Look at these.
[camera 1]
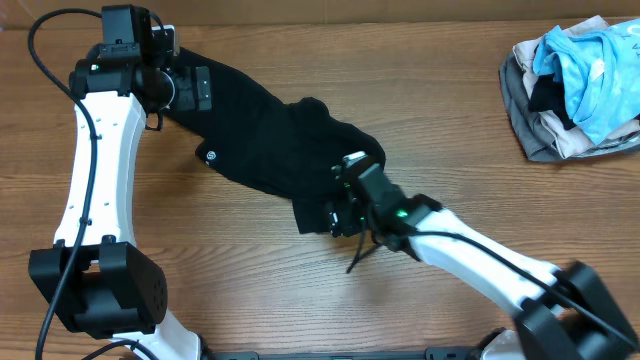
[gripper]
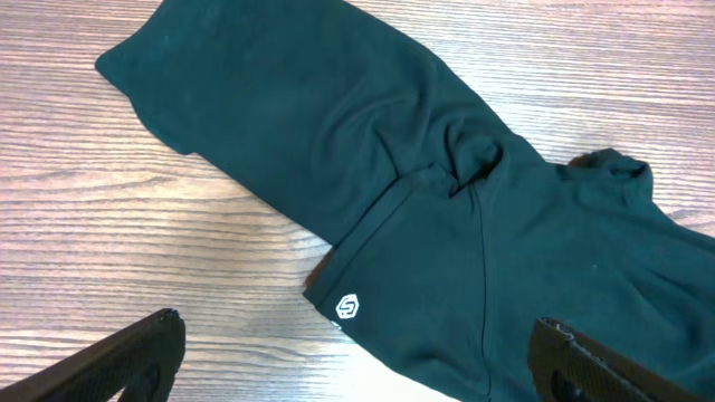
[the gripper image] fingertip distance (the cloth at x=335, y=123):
8.9in
